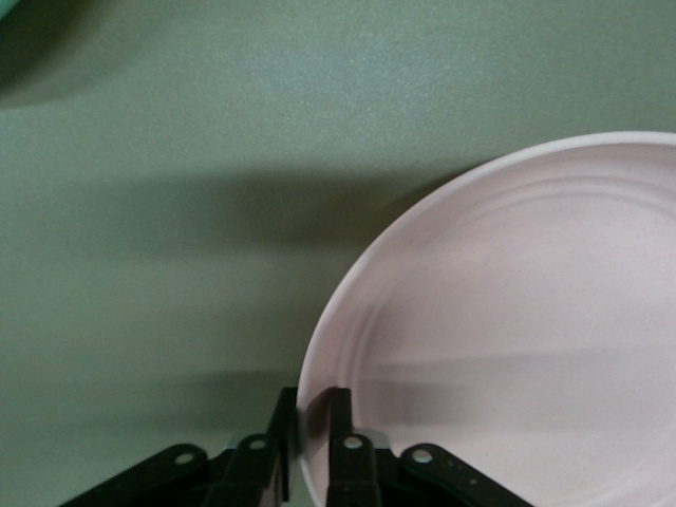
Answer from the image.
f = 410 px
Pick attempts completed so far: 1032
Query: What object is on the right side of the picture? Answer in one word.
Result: Plate
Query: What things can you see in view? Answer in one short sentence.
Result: I see a pale pink plate, my black gripper fingers, a green surface and a bit of something teal in the top-left corner.
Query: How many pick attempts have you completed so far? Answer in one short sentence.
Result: I have completed 1032 pick attempts so far.
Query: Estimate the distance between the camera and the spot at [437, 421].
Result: ~16 centimetres
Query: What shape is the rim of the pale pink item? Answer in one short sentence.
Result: Its rim is round.
